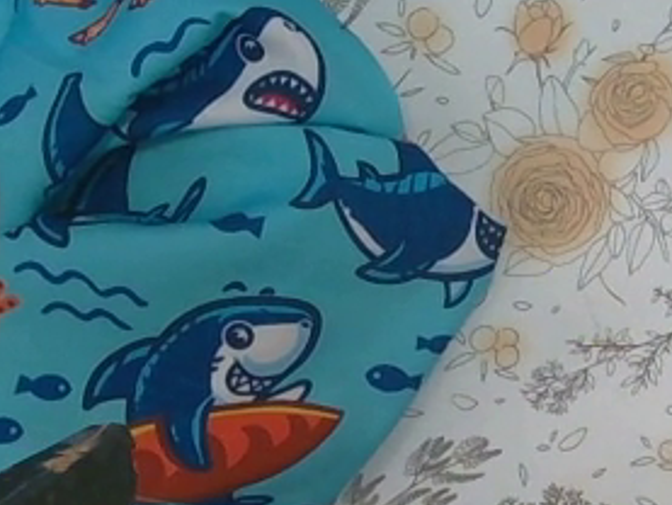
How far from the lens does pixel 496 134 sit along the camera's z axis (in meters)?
0.32

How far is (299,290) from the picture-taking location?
29.0 cm

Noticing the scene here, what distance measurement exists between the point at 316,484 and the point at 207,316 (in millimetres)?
67

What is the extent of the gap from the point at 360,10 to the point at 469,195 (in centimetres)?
7.9

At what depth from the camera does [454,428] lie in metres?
0.32

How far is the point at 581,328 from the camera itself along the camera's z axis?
310mm

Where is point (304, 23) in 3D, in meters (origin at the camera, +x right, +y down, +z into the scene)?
(-0.009, -0.067, 0.289)

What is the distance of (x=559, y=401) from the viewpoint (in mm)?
312

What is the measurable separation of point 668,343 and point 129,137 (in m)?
0.18

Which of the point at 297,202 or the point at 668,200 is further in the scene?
the point at 668,200

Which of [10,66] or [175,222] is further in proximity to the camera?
[10,66]

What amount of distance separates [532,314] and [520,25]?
0.311ft

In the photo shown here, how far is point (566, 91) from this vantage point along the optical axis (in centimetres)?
31.1

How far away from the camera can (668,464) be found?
0.991 feet

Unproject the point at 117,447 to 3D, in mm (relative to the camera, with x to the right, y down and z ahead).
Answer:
(-33, 30, 146)

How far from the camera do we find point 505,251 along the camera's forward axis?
31.7 cm

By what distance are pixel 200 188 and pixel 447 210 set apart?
0.08 metres

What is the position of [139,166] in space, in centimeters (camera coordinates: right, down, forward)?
(-6.1, -2.7, 31.0)

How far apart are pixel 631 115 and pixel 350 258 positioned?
4.08 inches

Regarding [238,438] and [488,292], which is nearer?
[238,438]

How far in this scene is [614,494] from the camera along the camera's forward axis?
0.31 meters
